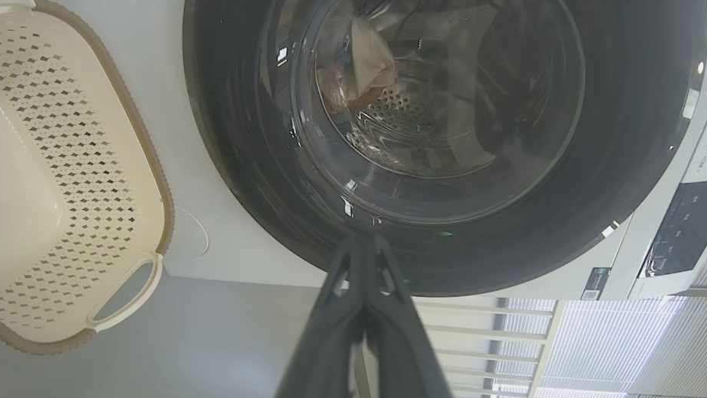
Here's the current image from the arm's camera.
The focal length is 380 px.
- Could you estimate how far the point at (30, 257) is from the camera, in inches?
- 17.1 in
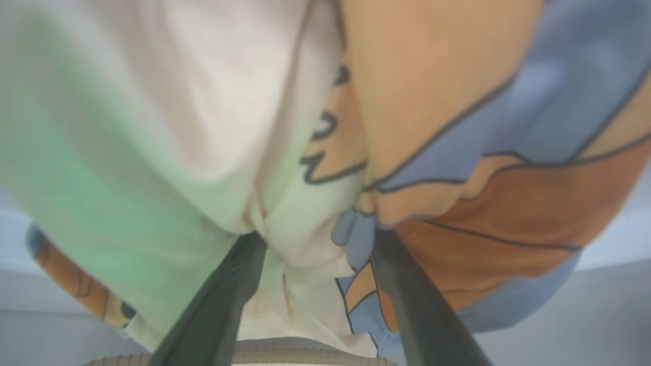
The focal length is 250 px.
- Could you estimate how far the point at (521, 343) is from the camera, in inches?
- 14.3 in
